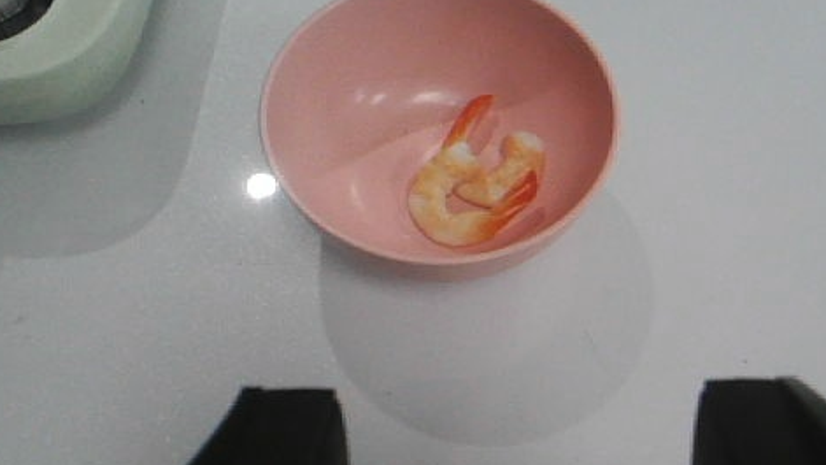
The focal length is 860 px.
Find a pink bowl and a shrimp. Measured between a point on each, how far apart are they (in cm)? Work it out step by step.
Pink bowl: pixel (365, 90), depth ≈ 36.5 cm
Shrimp: pixel (451, 165), depth ≈ 35.8 cm
Difference across the image ≈ 4.9 cm
Depth difference = 36.5 − 35.8 = 0.7 cm
Straight-line distance = √(difference across the image² + depth difference²) = √(4.9² + 0.7²) = 4.9 cm
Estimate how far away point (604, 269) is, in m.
0.358
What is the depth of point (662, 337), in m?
0.344
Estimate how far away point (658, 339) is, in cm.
34.3
